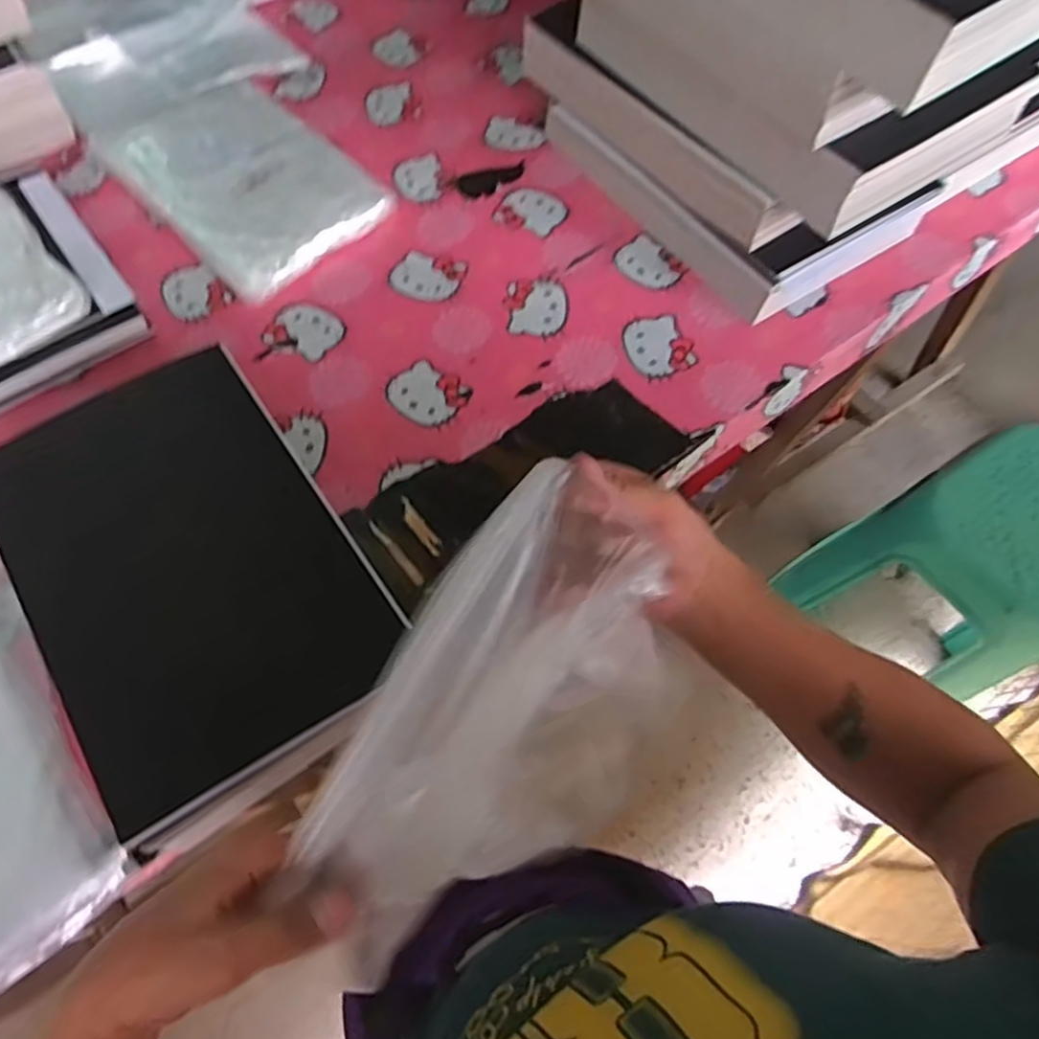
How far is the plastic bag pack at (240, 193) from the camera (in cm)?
83.8
